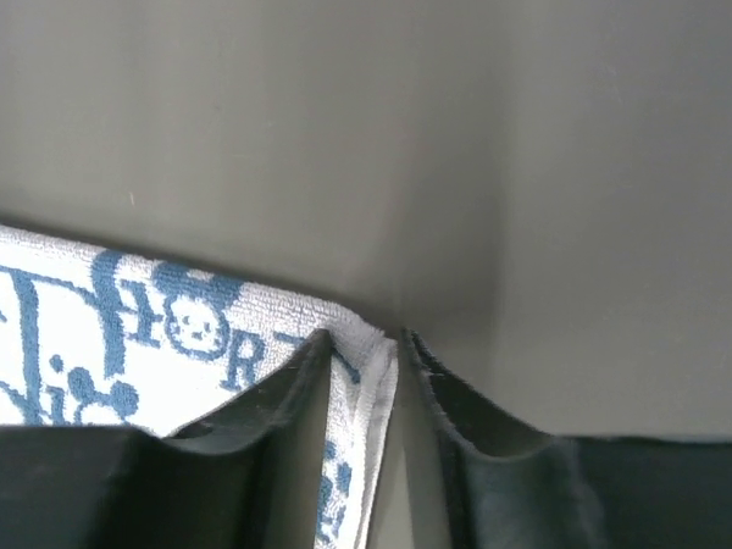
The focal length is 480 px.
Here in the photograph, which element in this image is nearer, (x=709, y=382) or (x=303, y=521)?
(x=303, y=521)

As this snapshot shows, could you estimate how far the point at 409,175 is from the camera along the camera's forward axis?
0.454 feet

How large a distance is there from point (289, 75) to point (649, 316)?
0.12 meters

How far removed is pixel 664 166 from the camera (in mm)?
119

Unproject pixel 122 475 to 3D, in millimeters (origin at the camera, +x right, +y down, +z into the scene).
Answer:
(-16, 13, 32)

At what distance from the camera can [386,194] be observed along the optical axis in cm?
14.2

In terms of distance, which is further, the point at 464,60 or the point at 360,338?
the point at 360,338

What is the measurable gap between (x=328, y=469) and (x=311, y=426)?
0.07 metres

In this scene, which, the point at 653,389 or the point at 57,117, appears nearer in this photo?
the point at 653,389

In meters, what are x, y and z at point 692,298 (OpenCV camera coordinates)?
(0.087, 0.006, 0.124)

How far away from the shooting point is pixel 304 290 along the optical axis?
0.16 meters

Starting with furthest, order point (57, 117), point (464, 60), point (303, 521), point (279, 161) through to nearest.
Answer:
point (57, 117), point (279, 161), point (464, 60), point (303, 521)

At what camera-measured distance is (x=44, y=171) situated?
0.18 metres

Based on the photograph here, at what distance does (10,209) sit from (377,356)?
15.4cm

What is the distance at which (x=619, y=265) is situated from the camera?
0.13m

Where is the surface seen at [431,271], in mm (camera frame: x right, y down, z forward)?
(20, -1, 143)

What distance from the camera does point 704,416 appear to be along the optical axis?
13.0 cm

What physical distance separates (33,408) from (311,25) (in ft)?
0.60

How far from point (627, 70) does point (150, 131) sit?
0.14 metres

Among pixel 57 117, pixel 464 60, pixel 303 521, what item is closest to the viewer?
pixel 303 521

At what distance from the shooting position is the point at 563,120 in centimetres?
12.4

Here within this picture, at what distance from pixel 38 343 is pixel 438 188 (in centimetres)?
16.4

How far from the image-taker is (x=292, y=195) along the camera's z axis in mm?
150
